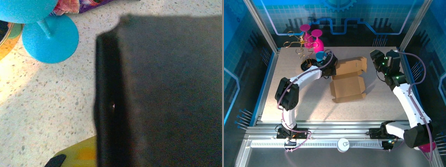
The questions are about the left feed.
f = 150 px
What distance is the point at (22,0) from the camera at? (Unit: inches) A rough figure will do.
Roughly 3 inches.
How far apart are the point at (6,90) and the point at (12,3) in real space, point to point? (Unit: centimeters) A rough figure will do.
Roughly 14 centimeters.
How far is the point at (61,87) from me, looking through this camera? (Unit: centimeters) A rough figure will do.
Roughly 20 centimeters.
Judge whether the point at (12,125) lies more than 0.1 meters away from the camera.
Yes.
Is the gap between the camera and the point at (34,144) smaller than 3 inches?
No.
